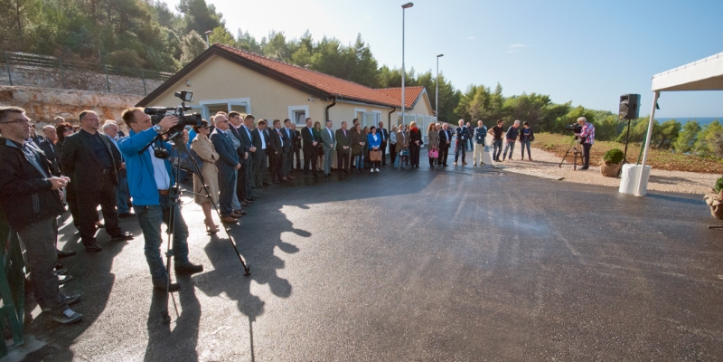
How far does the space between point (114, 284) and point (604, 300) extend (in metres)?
5.38

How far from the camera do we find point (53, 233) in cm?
306

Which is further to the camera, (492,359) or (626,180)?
(626,180)

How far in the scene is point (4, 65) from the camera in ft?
55.9

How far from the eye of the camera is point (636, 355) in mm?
2428

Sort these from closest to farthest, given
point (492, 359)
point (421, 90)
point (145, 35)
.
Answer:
point (492, 359), point (421, 90), point (145, 35)

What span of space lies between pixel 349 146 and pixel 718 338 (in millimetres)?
9753

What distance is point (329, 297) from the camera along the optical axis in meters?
3.29

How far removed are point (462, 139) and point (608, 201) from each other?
7000 mm

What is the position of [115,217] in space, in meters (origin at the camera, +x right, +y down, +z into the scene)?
(-4.02, 0.60, 5.13)

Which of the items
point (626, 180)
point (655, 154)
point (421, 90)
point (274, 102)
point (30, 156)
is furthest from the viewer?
point (421, 90)

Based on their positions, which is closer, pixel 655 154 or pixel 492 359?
pixel 492 359

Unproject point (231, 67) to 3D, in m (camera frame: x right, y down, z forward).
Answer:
(-5.44, -4.76, 13.19)

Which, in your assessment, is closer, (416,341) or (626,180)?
(416,341)

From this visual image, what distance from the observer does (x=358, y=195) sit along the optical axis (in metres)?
7.99

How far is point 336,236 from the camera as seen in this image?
5.06 m

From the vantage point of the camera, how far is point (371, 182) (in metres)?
9.70

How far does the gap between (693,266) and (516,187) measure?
15.8 feet

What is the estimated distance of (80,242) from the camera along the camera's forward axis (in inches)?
199

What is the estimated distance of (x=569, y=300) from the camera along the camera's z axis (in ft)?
10.4

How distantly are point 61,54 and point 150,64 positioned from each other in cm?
660

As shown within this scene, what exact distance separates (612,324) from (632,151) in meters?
21.6

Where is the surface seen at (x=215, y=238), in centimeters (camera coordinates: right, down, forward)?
(-236, 93, 509)
